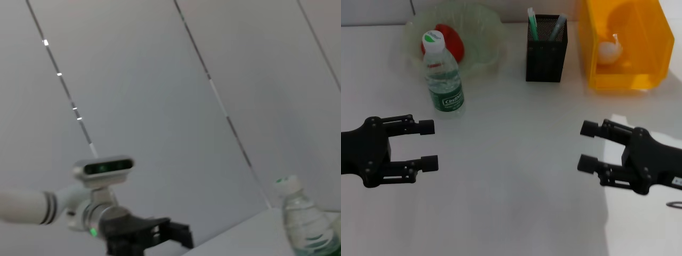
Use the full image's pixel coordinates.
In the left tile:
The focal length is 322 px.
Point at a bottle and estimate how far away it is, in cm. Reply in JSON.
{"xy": [304, 219], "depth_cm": 41.0}
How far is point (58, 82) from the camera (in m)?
0.858
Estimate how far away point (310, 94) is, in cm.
67.2
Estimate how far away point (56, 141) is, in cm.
85.1
